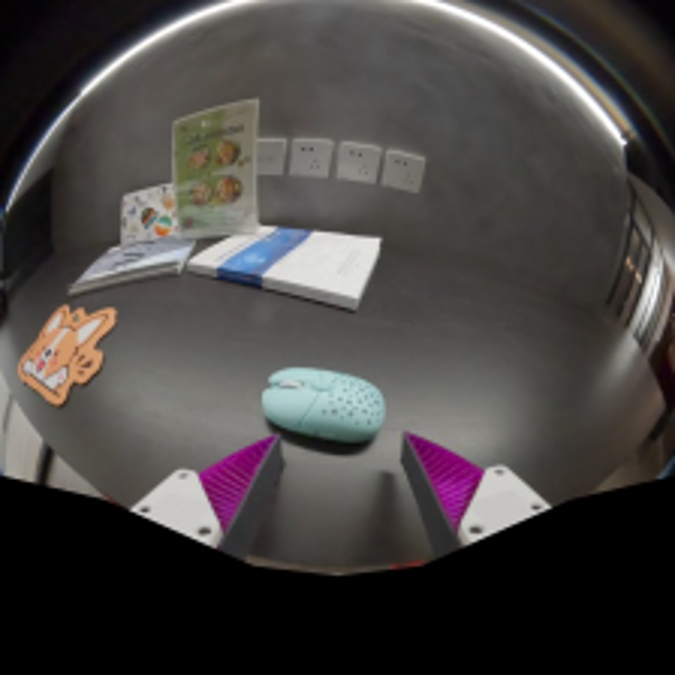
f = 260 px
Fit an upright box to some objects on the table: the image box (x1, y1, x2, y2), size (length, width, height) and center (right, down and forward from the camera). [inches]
- mint green computer mouse: [262, 368, 386, 443], [3.9, 2.0, 1.3], [-0.5, 2.3, 8.4] in

